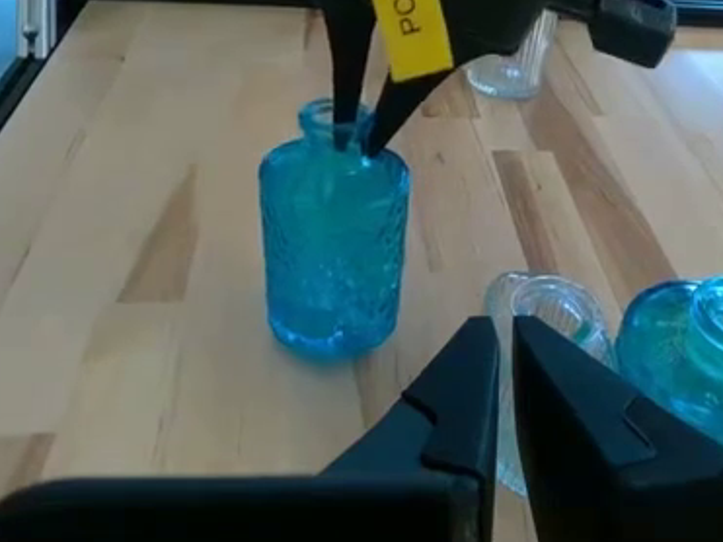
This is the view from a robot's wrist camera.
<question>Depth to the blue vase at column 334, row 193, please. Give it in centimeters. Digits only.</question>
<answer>24.7</answer>
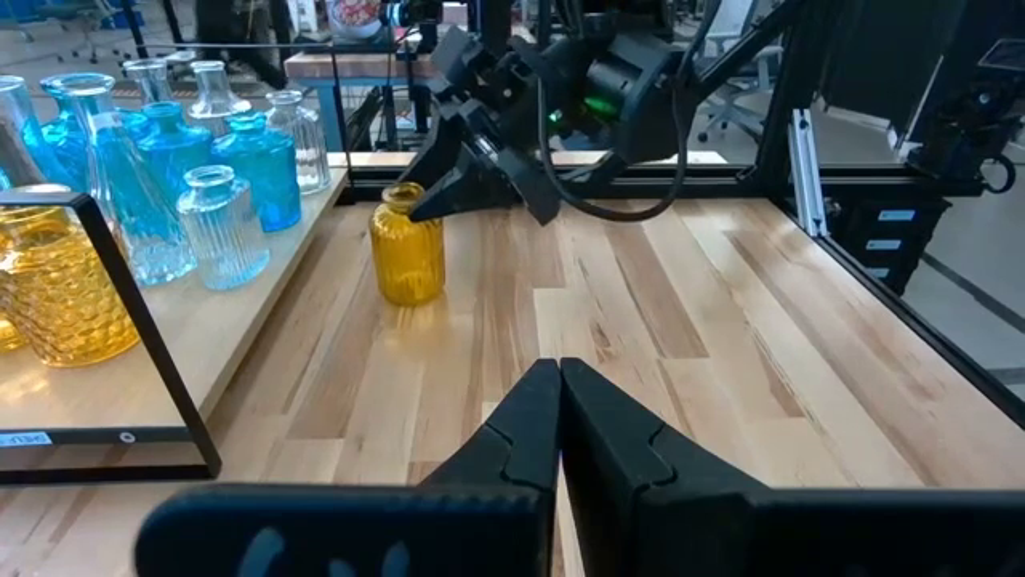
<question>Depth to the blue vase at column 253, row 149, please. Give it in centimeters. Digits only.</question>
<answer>44.2</answer>
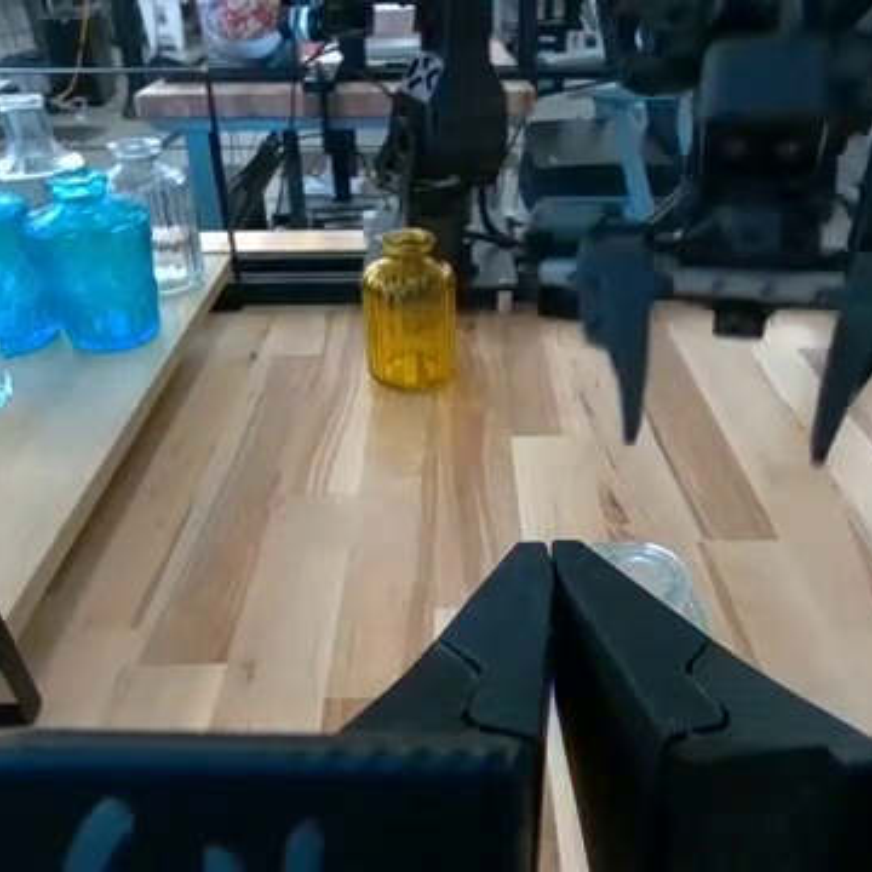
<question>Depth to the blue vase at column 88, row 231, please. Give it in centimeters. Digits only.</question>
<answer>44.0</answer>
